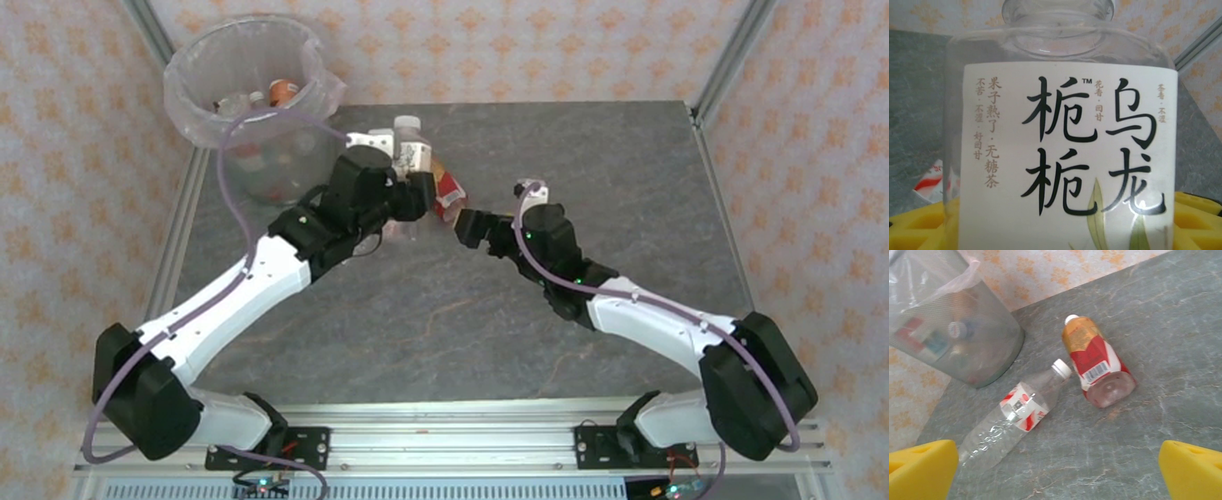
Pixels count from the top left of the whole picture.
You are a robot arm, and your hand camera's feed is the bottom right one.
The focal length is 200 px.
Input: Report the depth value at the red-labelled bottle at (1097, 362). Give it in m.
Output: 0.255
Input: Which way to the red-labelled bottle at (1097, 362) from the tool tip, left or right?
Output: right
